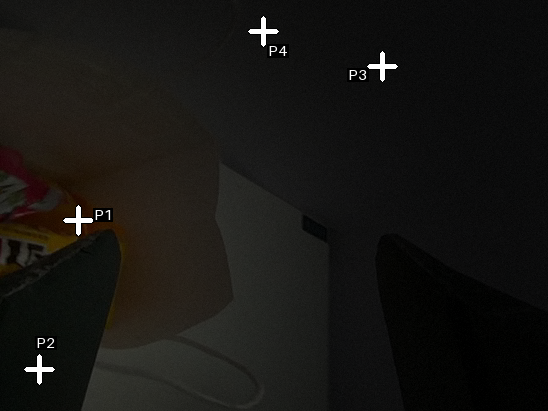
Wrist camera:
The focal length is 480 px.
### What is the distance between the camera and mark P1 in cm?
Maybe 32.2 centimetres.

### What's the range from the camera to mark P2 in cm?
Approximately 10.0 centimetres.

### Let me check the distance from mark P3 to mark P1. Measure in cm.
About 36.9 centimetres, straight-line.

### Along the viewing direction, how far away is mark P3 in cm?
It's 53.3 centimetres away.

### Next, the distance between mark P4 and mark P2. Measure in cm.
They're about 44.7 centimetres apart.

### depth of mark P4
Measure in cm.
It's 49.0 centimetres away.

